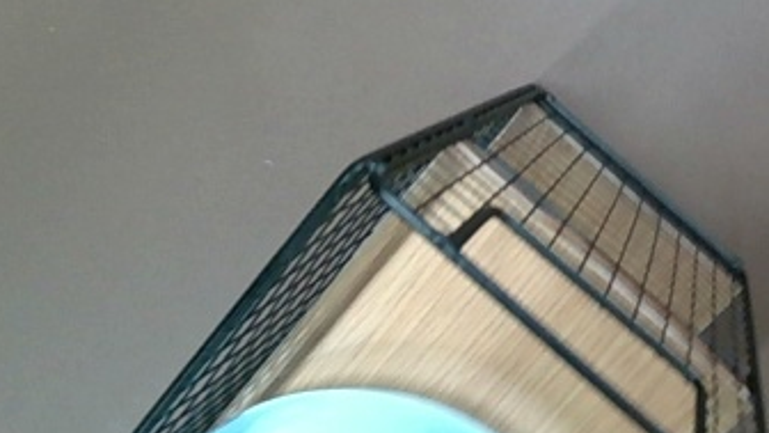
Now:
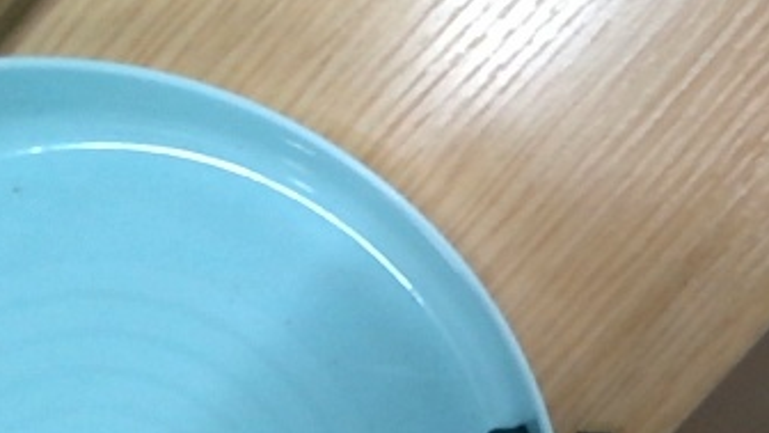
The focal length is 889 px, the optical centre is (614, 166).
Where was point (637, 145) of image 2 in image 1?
out of view
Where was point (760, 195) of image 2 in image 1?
out of view
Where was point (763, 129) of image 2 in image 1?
out of view
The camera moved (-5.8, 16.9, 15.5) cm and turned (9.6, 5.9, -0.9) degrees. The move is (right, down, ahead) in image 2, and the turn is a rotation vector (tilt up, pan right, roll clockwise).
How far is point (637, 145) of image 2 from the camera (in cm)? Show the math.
Match in image 1: out of view, so can't triangulate
Estimated depth: about 16.7 cm
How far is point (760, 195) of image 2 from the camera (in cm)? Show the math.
Match in image 1: out of view, so can't triangulate
Estimated depth: about 16.7 cm
